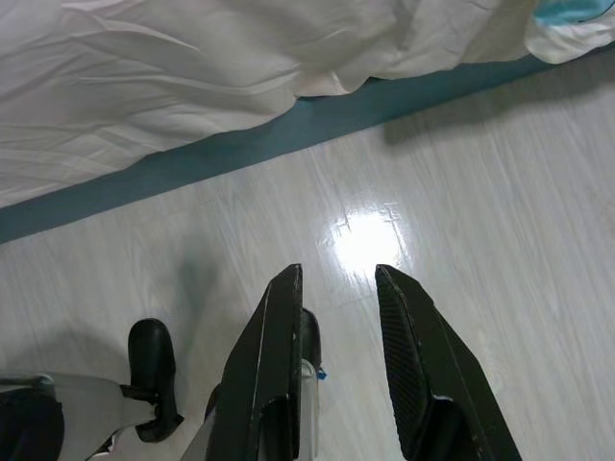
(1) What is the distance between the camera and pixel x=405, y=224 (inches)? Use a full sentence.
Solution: Looking through the camera, pixel x=405, y=224 is about 25.6 inches away.
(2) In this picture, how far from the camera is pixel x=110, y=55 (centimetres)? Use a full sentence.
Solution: Measured from the camera, pixel x=110, y=55 is 28.3 centimetres away.
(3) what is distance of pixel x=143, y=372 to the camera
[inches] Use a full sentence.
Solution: The camera is separated from pixel x=143, y=372 by 23.7 inches.
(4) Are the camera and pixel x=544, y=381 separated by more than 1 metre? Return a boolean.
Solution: false
